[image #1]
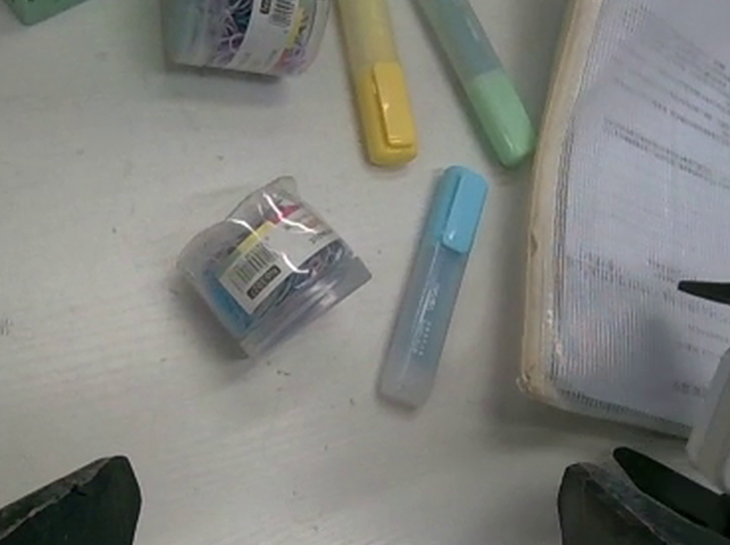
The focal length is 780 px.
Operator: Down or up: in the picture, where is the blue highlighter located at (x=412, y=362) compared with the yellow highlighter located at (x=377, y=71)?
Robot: down
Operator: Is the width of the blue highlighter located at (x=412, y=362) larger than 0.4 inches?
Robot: yep
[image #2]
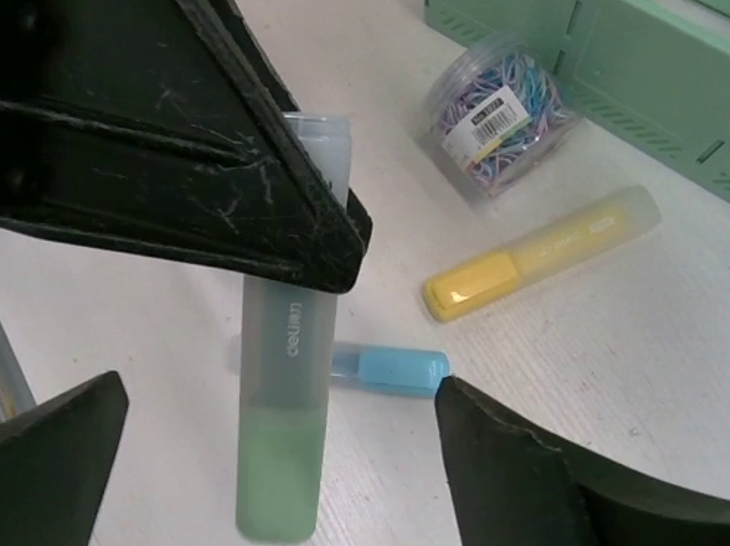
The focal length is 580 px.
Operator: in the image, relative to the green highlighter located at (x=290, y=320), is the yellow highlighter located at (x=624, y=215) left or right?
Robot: right
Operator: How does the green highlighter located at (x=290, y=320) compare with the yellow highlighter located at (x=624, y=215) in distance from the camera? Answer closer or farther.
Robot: closer
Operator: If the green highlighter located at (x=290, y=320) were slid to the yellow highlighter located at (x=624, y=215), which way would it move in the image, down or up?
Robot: up
